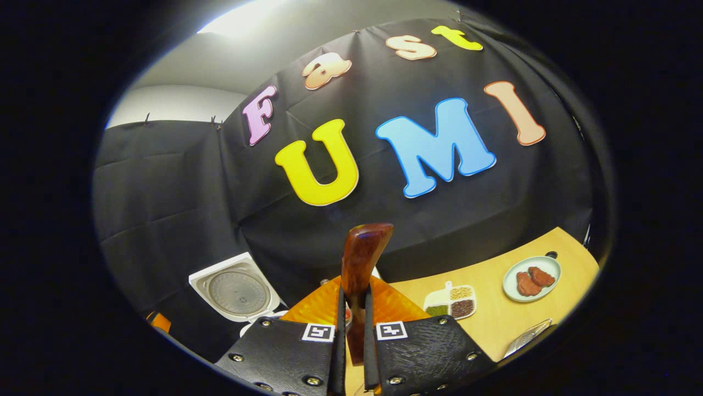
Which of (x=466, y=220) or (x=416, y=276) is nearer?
(x=466, y=220)

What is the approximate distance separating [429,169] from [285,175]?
0.56 m

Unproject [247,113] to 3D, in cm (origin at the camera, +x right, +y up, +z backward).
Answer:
(-57.4, 54.3, -71.8)

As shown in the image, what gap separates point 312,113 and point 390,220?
55.9cm

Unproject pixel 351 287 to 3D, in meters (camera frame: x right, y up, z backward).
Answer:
(-0.001, -0.064, -0.102)

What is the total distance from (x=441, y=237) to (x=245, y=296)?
694 millimetres

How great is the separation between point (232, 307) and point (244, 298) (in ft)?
0.20

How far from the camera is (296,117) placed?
632 mm

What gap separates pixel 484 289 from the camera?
0.36 m

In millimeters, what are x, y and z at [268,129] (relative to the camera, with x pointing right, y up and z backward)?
(-387, 373, -686)

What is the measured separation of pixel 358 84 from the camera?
533mm

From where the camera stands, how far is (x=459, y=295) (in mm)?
391

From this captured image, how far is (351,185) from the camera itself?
0.61 metres

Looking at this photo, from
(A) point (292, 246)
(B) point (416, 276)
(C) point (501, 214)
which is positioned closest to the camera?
(C) point (501, 214)

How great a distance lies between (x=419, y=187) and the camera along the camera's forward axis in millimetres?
558

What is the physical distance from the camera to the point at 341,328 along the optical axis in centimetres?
6.6

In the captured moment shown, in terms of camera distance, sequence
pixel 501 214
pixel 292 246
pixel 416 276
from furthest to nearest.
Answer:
1. pixel 292 246
2. pixel 416 276
3. pixel 501 214

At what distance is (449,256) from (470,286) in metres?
0.17

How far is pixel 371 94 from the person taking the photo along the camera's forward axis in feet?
1.74

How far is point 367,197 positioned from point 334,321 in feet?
1.83

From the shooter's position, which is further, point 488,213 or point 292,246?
point 292,246

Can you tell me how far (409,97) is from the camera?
0.49 meters

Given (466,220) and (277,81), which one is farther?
(277,81)
